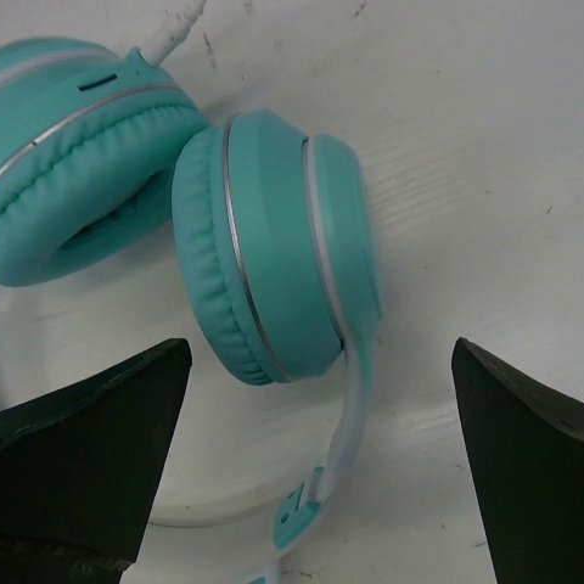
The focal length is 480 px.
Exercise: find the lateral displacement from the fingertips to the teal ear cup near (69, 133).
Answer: Left 6 cm
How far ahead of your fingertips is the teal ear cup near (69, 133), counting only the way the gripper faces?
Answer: Approximately 3 cm
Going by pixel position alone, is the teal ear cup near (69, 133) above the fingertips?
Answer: Yes
